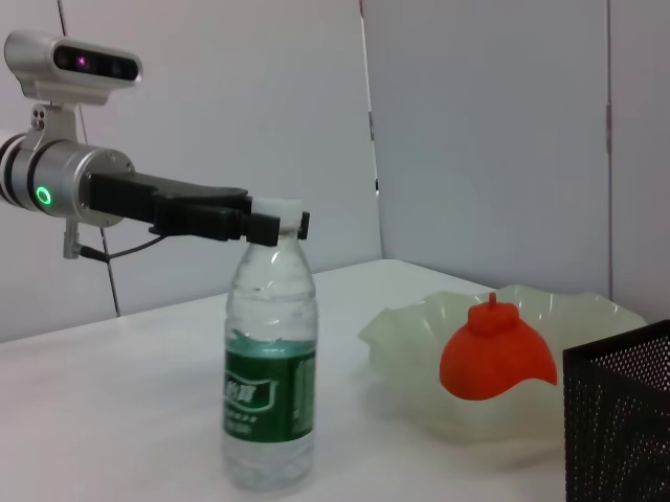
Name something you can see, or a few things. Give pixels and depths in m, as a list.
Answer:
- bottle (270, 386): 0.386 m

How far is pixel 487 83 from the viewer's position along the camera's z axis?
0.731 meters

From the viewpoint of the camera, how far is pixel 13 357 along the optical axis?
0.713 metres

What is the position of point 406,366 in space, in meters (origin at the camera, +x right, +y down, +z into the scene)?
(0.053, 0.094, 0.522)

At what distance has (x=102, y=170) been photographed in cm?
42.5

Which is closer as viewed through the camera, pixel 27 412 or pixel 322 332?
pixel 27 412

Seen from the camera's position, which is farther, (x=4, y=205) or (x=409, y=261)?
(x=409, y=261)

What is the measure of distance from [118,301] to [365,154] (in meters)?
0.412

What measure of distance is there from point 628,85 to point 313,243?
0.497 meters

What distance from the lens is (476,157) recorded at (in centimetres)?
77.3

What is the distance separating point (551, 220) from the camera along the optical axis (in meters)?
0.693

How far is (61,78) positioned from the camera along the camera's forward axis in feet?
1.364

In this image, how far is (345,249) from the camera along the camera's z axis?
0.977m

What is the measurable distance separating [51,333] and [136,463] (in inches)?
15.50

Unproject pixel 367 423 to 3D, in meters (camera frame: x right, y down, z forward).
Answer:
(0.020, 0.129, 0.481)

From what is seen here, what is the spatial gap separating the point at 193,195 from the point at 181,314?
0.452m

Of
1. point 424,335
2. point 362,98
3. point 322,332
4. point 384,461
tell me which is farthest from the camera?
point 362,98

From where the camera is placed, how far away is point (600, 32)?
1.941 ft
